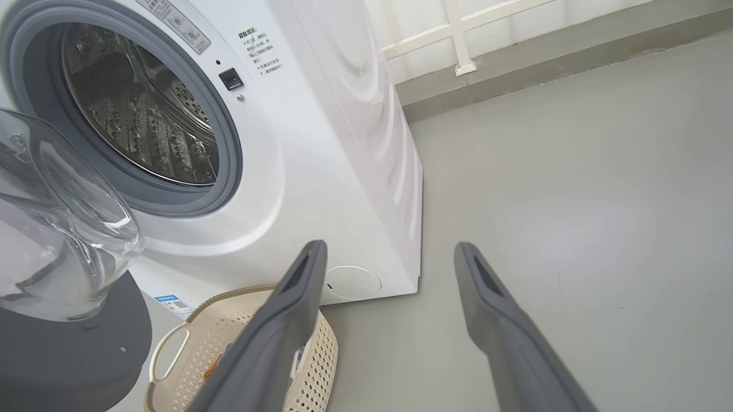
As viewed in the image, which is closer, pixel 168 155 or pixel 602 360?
pixel 602 360

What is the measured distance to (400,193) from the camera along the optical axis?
1.977 feet

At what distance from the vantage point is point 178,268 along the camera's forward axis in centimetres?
63.5

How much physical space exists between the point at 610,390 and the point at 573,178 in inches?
16.50

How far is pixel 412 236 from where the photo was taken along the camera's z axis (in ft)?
2.06

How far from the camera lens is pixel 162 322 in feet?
2.80

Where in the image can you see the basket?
(249, 310)

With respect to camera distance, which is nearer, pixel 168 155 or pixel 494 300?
pixel 494 300

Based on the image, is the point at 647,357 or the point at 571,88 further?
the point at 571,88

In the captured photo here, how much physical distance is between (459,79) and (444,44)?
0.15 metres

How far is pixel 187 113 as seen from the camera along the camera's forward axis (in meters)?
0.65

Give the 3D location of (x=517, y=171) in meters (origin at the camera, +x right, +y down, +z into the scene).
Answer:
(0.353, -0.081, 0.746)

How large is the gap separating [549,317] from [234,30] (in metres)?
0.56

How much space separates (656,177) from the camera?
57.5 cm

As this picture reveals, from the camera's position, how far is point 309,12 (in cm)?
38.1

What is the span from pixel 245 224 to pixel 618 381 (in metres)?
0.57

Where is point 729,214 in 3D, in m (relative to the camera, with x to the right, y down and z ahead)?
(0.572, 0.014, 0.467)

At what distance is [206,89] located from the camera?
15.20 inches
